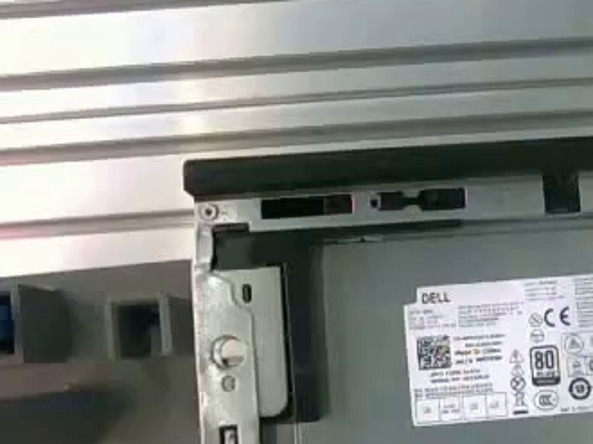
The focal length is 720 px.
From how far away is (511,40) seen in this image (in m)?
0.392

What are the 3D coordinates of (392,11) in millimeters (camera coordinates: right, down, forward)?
(53, -114, 401)

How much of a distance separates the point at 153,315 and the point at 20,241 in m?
0.091

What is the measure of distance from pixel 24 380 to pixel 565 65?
332 mm

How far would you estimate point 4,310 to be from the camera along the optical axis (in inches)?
13.71

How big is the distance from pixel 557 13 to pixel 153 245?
253mm

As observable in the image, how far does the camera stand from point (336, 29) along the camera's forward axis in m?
0.402

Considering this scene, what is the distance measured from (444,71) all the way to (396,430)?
0.239m

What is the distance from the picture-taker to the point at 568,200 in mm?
207

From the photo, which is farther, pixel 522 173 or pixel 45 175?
pixel 45 175

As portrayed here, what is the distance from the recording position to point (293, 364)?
20.6 cm

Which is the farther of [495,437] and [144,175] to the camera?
[144,175]

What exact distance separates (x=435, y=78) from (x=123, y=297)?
0.199 m

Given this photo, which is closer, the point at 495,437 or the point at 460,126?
the point at 495,437

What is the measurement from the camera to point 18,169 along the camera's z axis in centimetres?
40.8

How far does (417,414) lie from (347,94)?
0.225 m

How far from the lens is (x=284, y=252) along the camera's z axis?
213 mm

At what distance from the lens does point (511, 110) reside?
385mm

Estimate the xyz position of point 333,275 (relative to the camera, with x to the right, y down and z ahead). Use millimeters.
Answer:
(12, 17, 219)

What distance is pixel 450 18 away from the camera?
1.303ft

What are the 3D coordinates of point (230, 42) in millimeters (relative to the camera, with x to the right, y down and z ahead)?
(-34, -96, 407)
